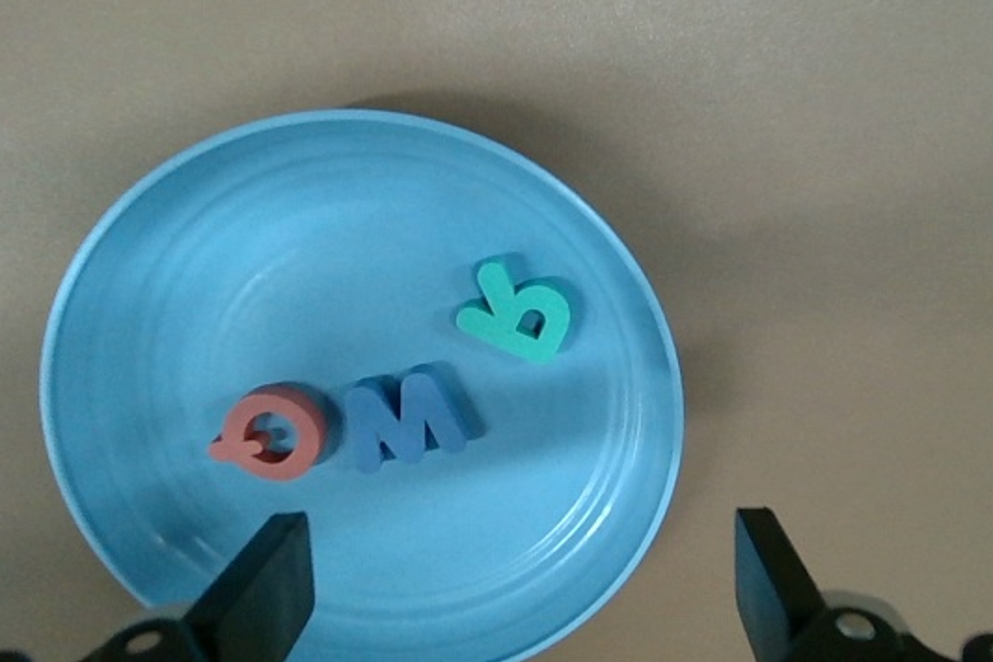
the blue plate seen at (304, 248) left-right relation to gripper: left
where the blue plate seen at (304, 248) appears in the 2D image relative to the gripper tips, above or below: above
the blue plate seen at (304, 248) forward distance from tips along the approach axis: 0.077 m
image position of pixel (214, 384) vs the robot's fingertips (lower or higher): higher
